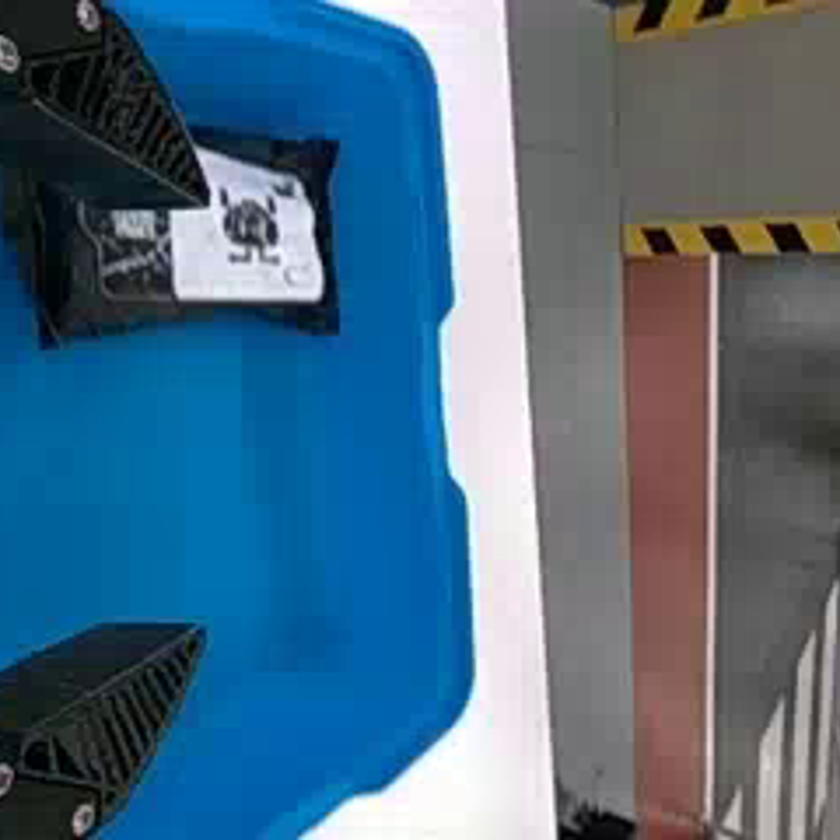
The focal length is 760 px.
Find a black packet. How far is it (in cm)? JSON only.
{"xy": [131, 271], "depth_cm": 26.1}
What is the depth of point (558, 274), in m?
2.09
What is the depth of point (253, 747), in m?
0.34
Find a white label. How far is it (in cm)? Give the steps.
Pixel: (246, 250)
Edge pixels: (248, 166), (248, 299)
Size in pixels = 299 - 166 = 133 px
Physical size ≈ 5.2 cm
Depth = focal length × physical size / size in pixels = 760 × 5.2 / 133 = 29.7 cm
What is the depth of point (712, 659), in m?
3.65
